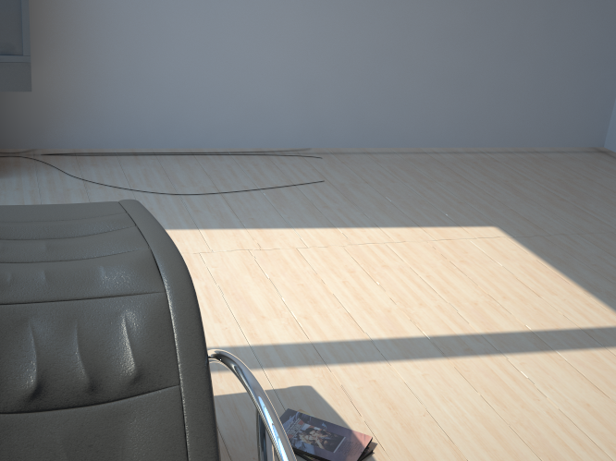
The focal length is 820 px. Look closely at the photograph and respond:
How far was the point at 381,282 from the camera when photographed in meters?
3.89

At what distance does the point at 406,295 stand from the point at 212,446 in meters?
1.99

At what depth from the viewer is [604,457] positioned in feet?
9.00

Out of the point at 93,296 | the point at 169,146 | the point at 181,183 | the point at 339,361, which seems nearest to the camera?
the point at 93,296

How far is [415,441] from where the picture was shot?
2733mm

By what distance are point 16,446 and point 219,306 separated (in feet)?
5.61

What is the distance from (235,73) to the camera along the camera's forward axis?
5.39 meters

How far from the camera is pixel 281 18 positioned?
5346 millimetres

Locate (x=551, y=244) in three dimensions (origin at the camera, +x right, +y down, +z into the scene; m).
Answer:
(1.37, 0.08, 4.58)

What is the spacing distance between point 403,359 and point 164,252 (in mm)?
1339

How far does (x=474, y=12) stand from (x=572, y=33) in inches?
34.6

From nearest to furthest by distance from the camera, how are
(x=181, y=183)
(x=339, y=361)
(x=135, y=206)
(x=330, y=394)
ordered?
(x=135, y=206)
(x=330, y=394)
(x=339, y=361)
(x=181, y=183)

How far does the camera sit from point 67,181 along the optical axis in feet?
15.6

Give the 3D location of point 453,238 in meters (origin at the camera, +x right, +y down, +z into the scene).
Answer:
(0.80, 0.05, 4.51)

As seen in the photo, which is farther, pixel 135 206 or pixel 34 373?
pixel 135 206

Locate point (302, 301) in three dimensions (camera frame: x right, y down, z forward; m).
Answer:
(-0.02, 0.32, 3.62)

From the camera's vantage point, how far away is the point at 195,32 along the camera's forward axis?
5202 millimetres

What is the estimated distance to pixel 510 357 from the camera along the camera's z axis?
3322mm

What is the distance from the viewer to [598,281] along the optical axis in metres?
4.15

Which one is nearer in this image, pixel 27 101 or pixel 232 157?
pixel 27 101

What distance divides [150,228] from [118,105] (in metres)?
3.04

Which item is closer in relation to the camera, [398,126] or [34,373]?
[34,373]

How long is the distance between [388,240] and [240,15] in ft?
6.14
